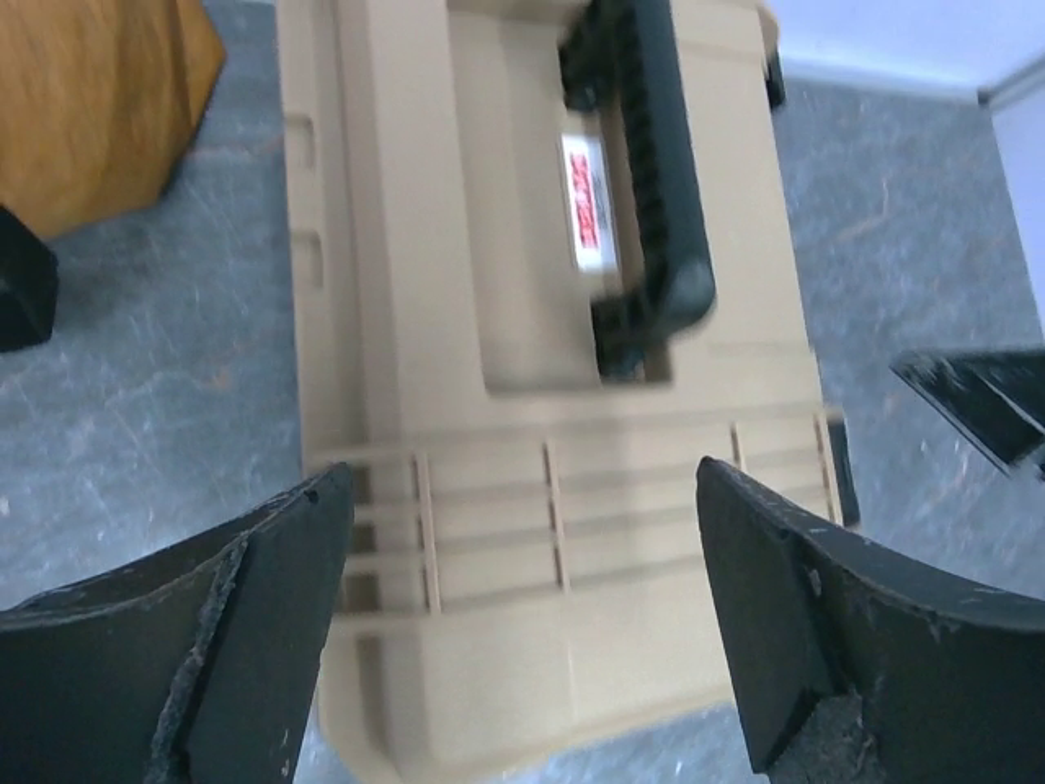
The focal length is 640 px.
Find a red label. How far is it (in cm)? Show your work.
Pixel: (578, 162)
Opposite edges: (577, 153), (590, 247)
Apparent size = √((590 - 577)² + (247 - 153)²) = 95 px
Real size ≈ 4.2 cm
Distance from the camera = focal length · real size / apparent size = 640 · 4.2 / 95 = 28.3 cm
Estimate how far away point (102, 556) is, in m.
0.358
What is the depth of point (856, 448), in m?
0.583
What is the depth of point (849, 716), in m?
0.078
